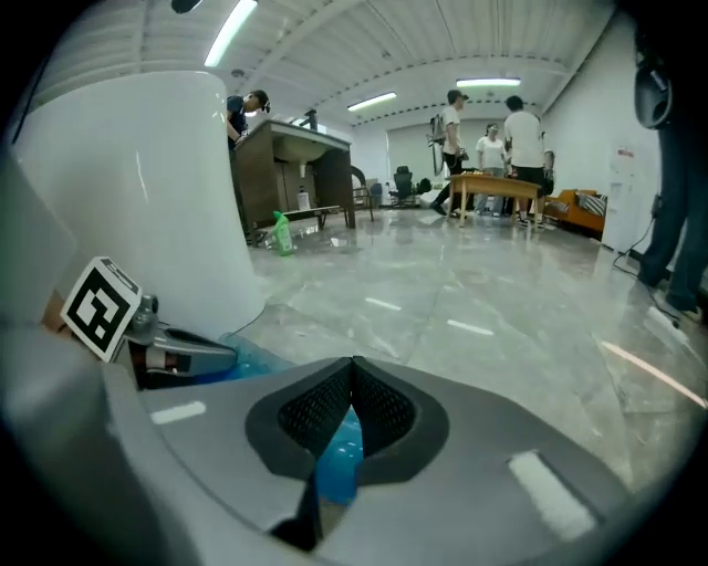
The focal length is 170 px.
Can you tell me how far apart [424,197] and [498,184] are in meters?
3.30

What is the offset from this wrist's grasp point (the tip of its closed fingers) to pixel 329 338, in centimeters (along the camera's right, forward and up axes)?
(-4.0, 19.3, -6.0)

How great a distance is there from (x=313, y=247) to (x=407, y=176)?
410.7cm

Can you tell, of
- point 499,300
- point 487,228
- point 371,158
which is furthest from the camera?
point 371,158

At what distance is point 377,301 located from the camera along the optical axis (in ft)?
1.31

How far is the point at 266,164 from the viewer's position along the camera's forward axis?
770 millimetres

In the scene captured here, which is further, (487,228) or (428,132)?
(428,132)

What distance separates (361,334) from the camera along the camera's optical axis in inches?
11.93

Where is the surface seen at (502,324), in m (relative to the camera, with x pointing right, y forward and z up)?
(0.297, 0.266, -0.093)

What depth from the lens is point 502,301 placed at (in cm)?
33.0

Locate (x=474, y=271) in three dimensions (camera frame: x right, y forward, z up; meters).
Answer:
(0.398, 0.491, 0.022)

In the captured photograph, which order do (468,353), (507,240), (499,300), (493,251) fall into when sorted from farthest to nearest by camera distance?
(507,240) > (493,251) > (499,300) > (468,353)

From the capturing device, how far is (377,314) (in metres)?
0.35

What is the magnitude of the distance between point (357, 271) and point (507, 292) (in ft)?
1.51

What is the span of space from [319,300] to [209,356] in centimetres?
30.2

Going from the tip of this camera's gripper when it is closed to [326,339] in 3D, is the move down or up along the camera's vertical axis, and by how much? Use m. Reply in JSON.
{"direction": "down", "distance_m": 0.061}

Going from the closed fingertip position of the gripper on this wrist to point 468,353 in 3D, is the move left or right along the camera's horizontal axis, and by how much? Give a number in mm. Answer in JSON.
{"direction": "right", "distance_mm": 191}

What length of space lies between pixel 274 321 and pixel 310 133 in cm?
116.5

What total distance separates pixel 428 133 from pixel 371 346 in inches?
225.24

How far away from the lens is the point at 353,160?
4896mm

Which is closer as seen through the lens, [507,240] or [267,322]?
[267,322]

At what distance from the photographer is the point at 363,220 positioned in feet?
6.57

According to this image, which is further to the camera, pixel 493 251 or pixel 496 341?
pixel 493 251

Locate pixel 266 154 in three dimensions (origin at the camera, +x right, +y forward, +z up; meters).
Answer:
(-0.488, 0.737, 0.684)

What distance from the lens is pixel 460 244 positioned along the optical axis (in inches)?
30.78

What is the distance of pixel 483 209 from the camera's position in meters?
2.45

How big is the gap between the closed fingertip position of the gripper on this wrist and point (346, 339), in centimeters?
19.5
